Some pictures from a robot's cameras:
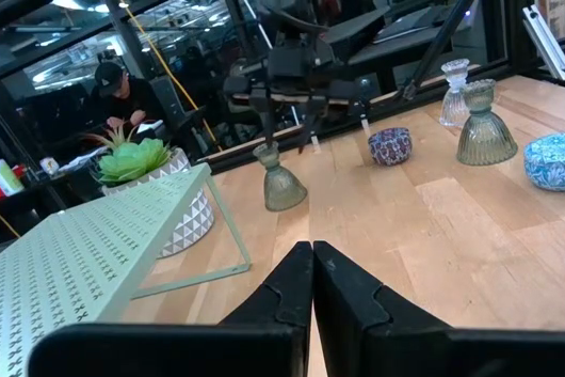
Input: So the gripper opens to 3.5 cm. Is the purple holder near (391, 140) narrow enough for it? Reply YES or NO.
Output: NO
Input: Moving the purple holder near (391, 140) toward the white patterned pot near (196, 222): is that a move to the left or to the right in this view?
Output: left
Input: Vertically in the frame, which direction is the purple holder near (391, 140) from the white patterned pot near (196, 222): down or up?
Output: up
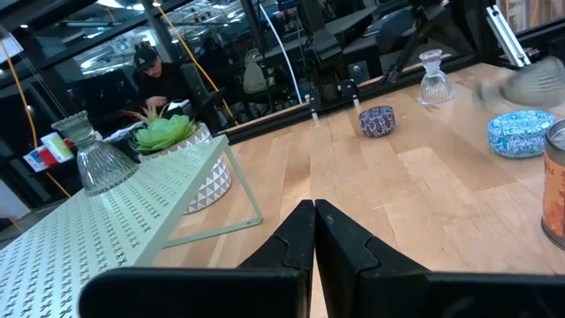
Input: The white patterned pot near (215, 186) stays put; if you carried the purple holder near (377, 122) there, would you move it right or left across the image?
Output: left
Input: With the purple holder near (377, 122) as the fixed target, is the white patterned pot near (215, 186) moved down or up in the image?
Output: up
